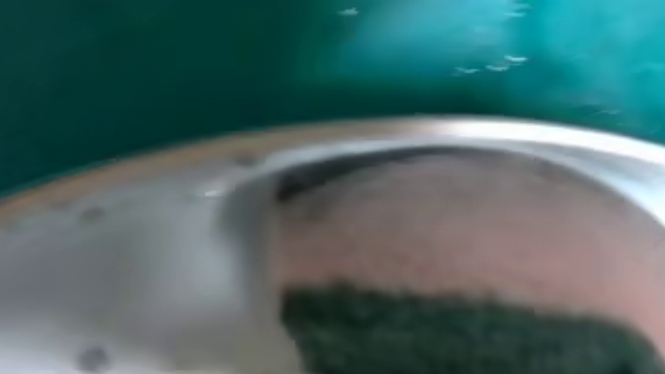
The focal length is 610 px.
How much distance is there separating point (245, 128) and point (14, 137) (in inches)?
0.91

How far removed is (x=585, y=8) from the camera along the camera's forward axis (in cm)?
6.6

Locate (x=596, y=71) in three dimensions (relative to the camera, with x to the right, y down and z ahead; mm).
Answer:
(31, -14, 69)

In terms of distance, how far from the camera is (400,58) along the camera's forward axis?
67mm

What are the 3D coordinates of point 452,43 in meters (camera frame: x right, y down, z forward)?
(0.013, -0.016, 0.066)

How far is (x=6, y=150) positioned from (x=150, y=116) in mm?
15

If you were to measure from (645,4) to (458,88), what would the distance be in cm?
2.3

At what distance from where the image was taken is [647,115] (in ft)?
0.236

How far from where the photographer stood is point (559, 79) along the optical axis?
69mm

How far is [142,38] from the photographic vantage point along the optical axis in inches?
2.54

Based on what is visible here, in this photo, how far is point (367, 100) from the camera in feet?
0.225

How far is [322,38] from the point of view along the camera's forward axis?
2.58 inches

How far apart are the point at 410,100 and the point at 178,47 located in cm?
2.5

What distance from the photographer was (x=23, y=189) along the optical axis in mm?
69
